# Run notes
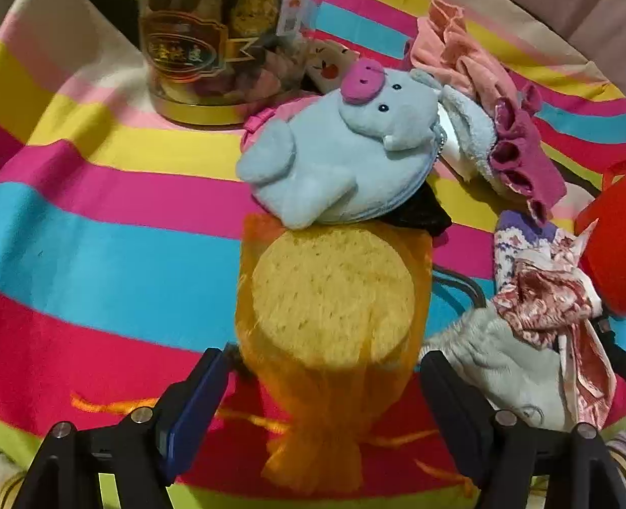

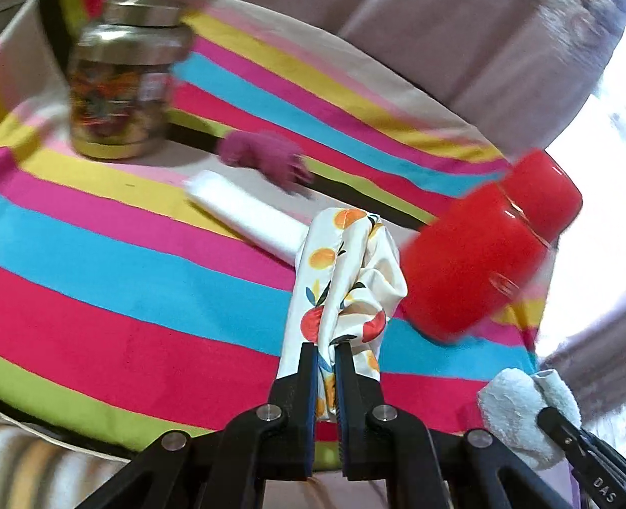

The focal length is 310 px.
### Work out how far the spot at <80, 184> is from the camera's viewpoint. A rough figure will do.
24 centimetres

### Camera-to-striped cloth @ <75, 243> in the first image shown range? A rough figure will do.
14 centimetres

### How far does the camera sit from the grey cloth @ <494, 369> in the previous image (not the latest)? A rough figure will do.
13 centimetres

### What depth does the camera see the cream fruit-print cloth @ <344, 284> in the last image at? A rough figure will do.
12 centimetres

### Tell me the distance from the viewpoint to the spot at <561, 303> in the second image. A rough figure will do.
103 centimetres

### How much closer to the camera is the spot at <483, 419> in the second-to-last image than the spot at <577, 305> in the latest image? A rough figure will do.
87 centimetres

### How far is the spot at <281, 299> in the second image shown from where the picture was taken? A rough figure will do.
27 centimetres

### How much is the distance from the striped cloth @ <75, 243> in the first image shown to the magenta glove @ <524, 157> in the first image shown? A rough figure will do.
30 centimetres

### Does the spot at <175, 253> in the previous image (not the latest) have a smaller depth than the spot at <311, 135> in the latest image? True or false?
true

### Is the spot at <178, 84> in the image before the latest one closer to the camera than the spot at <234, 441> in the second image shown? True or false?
false

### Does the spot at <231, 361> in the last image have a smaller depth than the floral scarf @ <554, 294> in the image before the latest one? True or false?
false

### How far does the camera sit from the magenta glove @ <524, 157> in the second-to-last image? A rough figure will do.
18 centimetres

